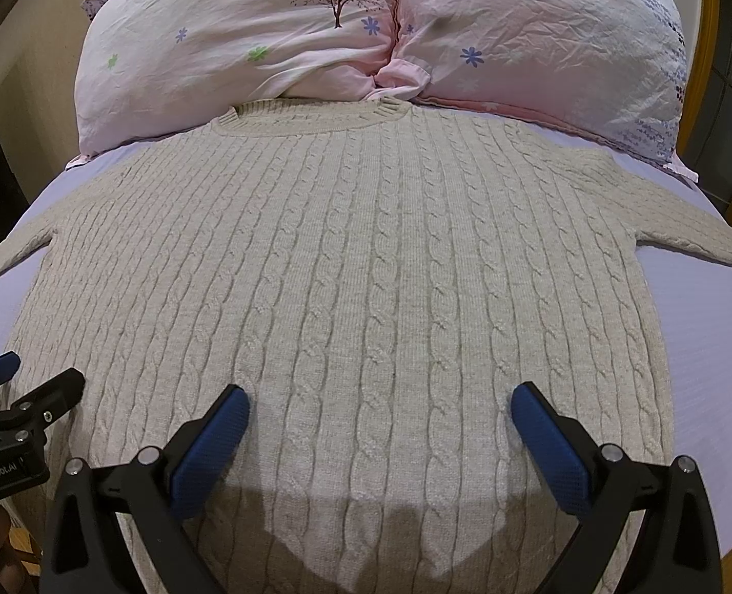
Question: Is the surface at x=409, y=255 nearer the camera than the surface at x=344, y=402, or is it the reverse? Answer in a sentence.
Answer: In the depth comparison of the surface at x=409, y=255 and the surface at x=344, y=402, the closer one is the surface at x=344, y=402.

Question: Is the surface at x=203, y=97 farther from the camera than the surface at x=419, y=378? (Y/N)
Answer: Y

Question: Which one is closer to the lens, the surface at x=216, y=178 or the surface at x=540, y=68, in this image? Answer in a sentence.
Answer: The surface at x=216, y=178 and the surface at x=540, y=68 differ in depth, and the closer of them is the surface at x=216, y=178.

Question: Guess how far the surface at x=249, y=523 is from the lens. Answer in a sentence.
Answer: Measured from the camera, the surface at x=249, y=523 is 85 mm away.

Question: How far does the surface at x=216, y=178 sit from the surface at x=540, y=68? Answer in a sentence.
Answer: From the surface at x=540, y=68 to the surface at x=216, y=178 it is 349 mm.

